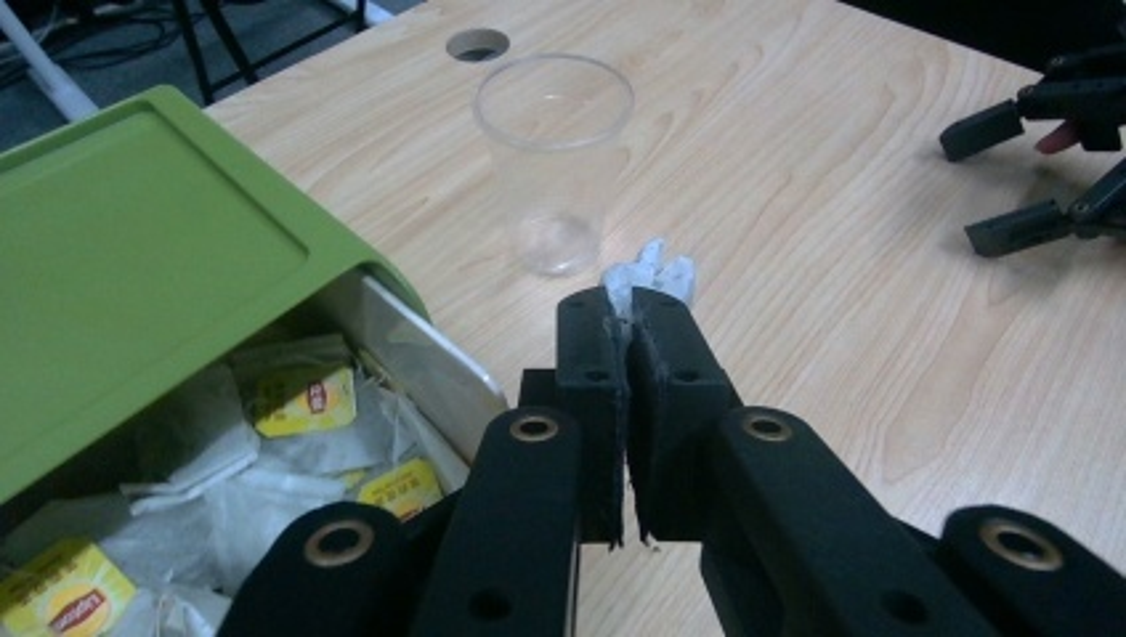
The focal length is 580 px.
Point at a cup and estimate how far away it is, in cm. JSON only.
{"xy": [553, 104], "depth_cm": 28.8}
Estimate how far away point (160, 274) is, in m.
0.154
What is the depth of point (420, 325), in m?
0.151
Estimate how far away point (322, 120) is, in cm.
39.9
